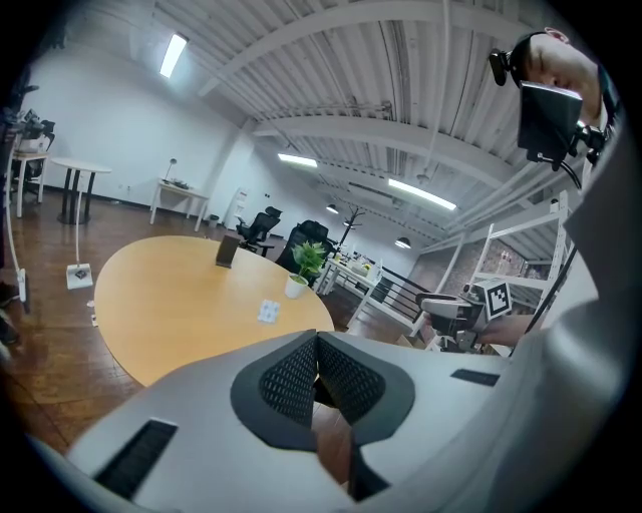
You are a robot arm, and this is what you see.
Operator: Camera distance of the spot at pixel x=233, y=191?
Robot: 371.8 cm
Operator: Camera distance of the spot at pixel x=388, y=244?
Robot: 516.3 cm
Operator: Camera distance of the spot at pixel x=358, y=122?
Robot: 191.9 cm
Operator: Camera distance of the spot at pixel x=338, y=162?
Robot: 387.5 cm
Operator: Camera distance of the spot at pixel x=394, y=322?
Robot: 324.1 cm
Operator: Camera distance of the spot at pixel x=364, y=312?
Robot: 307.6 cm
